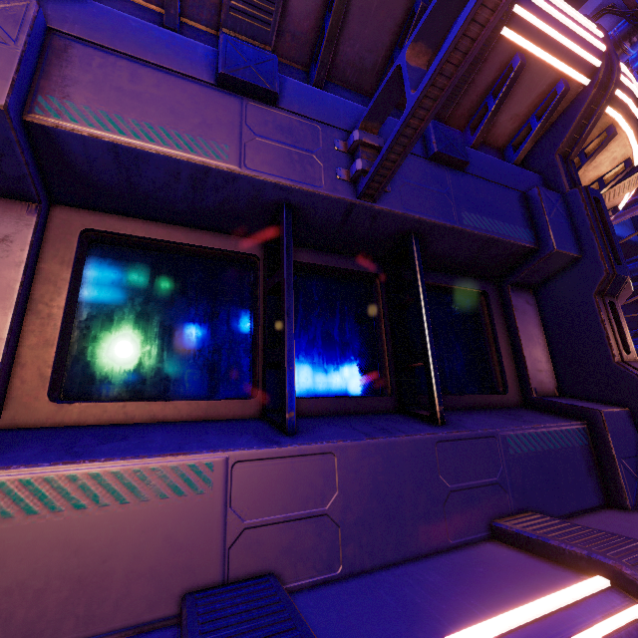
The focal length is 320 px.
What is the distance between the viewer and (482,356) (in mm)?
3498

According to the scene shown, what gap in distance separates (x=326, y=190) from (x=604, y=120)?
3872mm

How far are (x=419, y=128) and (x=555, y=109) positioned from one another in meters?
2.51

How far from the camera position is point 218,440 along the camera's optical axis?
172 centimetres

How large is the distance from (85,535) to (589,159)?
5827 mm

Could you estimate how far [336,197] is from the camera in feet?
7.75

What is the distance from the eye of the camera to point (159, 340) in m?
2.26

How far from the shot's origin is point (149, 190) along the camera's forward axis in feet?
6.88

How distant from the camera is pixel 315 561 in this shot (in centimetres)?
161

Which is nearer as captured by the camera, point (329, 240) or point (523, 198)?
point (329, 240)

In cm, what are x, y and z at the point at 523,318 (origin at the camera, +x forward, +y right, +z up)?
(349, 224, 1)

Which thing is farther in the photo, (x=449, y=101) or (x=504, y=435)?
(x=449, y=101)

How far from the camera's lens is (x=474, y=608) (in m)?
1.35

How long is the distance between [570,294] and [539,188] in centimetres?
115

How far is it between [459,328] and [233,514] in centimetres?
287

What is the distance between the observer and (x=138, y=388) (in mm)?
2127

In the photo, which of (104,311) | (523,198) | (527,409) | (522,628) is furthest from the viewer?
(523,198)

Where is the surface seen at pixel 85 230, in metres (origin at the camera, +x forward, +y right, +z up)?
(2.13, -1.56, 0.59)

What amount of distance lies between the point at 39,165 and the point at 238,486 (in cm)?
214

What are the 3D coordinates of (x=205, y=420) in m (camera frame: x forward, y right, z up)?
(2.07, -0.73, -0.66)

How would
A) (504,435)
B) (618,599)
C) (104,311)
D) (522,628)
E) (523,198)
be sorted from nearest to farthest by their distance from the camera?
(522,628), (618,599), (104,311), (504,435), (523,198)

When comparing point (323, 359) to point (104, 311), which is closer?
point (104, 311)

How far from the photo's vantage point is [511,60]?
3.04 meters
